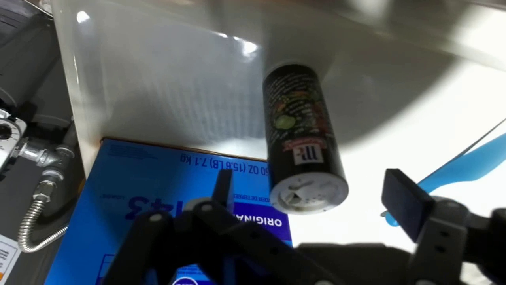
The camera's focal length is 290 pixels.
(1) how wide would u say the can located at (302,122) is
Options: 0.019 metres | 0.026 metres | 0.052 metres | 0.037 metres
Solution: 0.037 metres
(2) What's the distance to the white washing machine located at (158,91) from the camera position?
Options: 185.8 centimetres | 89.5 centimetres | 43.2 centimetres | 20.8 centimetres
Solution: 20.8 centimetres
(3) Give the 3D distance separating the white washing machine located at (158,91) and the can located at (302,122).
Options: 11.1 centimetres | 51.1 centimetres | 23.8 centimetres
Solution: 11.1 centimetres
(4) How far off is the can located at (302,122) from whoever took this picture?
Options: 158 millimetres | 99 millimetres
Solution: 158 millimetres
